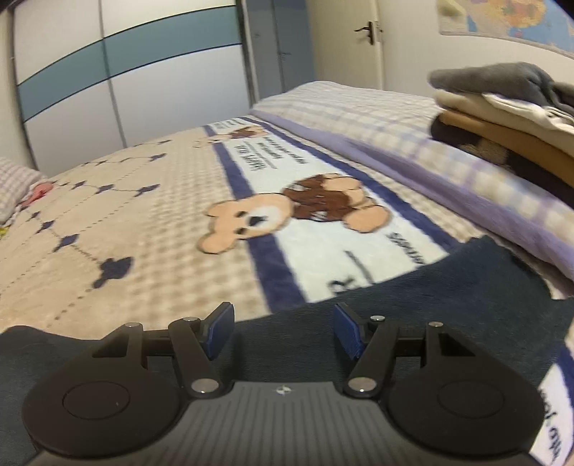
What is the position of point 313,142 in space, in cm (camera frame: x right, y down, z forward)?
(7.7, -25.5, 63.4)

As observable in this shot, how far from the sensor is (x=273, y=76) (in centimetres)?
306.8

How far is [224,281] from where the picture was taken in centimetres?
25.4

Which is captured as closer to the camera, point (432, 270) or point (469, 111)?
point (432, 270)

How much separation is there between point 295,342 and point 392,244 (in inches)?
6.36

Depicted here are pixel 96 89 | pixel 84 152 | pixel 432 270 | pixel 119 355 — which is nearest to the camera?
pixel 119 355

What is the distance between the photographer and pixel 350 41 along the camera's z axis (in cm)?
157.2

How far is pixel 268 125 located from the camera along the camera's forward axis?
0.873 meters

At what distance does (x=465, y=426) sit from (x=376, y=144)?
44.6 cm

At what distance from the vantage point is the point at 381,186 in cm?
36.9

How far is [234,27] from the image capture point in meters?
1.264

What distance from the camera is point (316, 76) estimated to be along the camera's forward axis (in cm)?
225.0

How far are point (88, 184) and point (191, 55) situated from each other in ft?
3.770

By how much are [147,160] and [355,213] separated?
728 millimetres

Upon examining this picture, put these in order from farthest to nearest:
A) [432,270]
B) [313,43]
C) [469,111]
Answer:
[313,43] → [469,111] → [432,270]

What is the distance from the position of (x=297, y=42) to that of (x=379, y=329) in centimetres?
390.6

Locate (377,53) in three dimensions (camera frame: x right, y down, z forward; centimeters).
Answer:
(65.6, -131.2, 141.6)

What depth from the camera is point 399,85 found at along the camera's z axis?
1.466 meters

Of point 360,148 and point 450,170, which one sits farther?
point 360,148

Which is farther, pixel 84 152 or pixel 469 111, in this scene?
pixel 84 152

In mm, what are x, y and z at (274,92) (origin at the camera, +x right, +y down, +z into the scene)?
(-109, -2041, 3189)

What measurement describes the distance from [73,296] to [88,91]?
1.699 m

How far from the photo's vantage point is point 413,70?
4.272 ft
